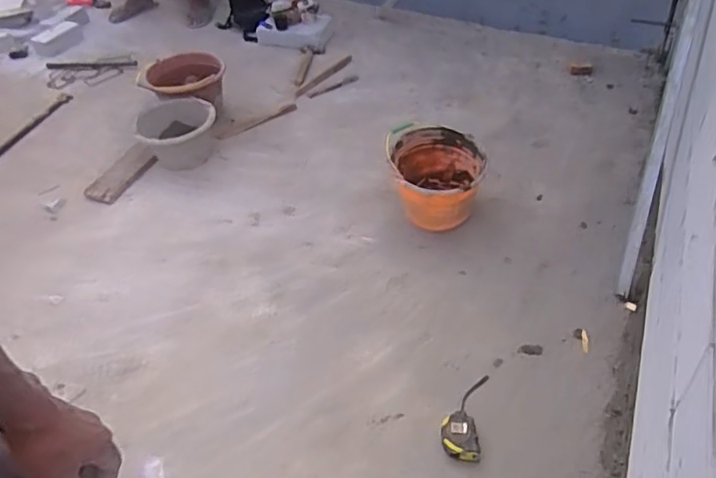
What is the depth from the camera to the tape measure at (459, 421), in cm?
124.0
